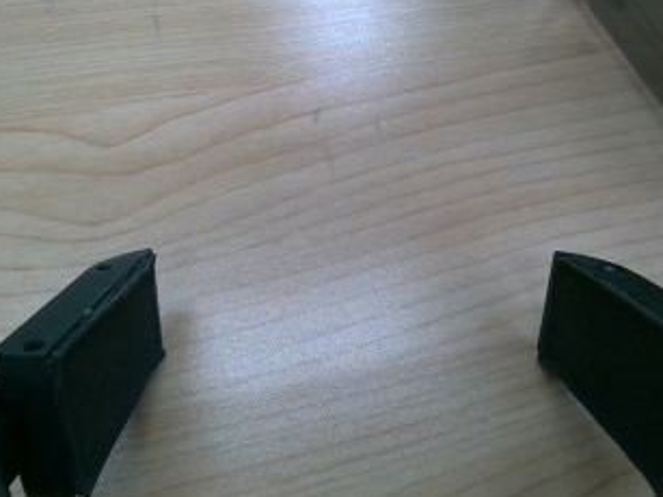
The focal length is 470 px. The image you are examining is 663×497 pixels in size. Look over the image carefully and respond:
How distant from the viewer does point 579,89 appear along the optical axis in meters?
0.142

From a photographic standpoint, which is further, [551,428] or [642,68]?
[642,68]

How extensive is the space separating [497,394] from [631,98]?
10.1 centimetres

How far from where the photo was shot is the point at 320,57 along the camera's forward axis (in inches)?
5.68

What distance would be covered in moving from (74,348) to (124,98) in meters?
0.096

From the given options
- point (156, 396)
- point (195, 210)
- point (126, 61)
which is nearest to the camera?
point (156, 396)

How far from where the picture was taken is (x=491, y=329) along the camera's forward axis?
10.5 centimetres

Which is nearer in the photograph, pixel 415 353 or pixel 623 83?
pixel 415 353

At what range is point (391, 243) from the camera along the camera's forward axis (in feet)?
0.376

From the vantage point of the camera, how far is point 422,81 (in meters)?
0.141

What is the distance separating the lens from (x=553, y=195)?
0.404 feet

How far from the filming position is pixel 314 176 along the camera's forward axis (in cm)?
12.3

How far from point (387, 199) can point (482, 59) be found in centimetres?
6.2

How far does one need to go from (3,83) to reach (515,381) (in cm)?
16.1

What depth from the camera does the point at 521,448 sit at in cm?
9.4

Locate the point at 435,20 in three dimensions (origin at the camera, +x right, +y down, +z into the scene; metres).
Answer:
(0.034, -0.074, 0.155)

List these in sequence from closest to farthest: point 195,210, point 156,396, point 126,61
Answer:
point 156,396 < point 195,210 < point 126,61

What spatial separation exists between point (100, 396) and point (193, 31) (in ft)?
0.402

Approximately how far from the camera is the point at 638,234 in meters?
0.119

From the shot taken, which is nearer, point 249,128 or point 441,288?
point 441,288

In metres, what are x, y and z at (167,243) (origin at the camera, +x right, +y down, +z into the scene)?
(-0.040, -0.001, 0.112)

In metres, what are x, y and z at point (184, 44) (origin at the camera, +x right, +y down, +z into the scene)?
(-0.046, -0.064, 0.145)

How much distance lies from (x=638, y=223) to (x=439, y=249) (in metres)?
0.051
